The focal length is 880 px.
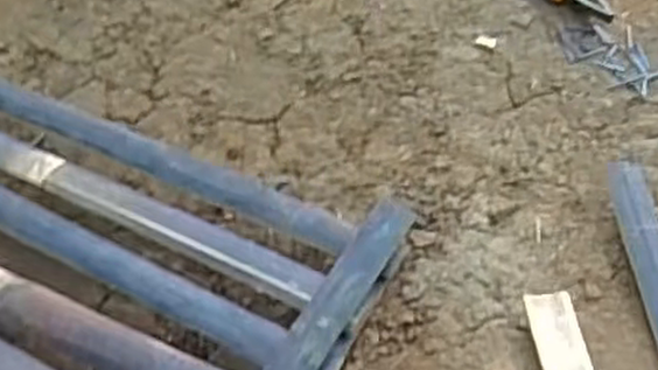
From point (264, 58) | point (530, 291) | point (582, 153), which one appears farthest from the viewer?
point (264, 58)

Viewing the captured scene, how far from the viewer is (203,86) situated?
822mm

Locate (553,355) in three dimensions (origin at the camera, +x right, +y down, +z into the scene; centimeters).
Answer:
(15.2, 11.5, 60.7)

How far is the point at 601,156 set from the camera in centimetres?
74.7

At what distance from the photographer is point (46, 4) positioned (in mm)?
921

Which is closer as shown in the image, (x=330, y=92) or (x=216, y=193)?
(x=216, y=193)

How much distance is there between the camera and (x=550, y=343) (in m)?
0.61

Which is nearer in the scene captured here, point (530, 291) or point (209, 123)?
point (530, 291)

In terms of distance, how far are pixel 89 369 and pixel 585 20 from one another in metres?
0.56

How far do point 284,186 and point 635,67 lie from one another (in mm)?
347

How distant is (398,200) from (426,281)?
8.1cm

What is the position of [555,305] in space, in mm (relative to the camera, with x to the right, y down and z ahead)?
(160, 84, 629)

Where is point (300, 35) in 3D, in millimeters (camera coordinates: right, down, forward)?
(-28, -147, 861)

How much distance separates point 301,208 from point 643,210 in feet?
0.85

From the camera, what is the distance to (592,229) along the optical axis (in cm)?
69.6

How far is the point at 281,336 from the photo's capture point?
62.2cm

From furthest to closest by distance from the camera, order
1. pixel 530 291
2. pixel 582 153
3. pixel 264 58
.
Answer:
1. pixel 264 58
2. pixel 582 153
3. pixel 530 291

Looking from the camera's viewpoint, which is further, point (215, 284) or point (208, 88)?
point (208, 88)

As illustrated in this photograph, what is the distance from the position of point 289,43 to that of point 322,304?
0.32 metres

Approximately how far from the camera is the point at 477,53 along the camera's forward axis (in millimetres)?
827

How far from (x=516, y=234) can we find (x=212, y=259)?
0.24 metres

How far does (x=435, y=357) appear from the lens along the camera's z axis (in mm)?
629

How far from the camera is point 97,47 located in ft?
2.85
